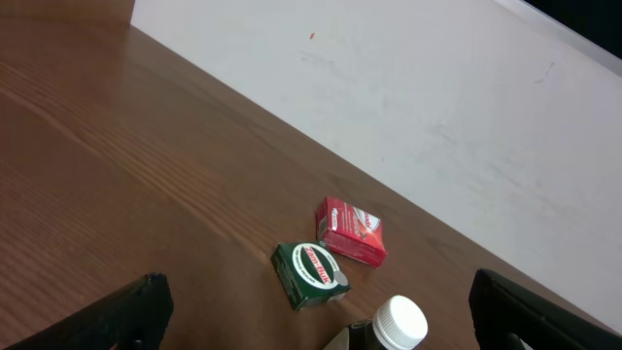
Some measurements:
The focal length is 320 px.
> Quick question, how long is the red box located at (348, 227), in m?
Maybe 0.094 m.
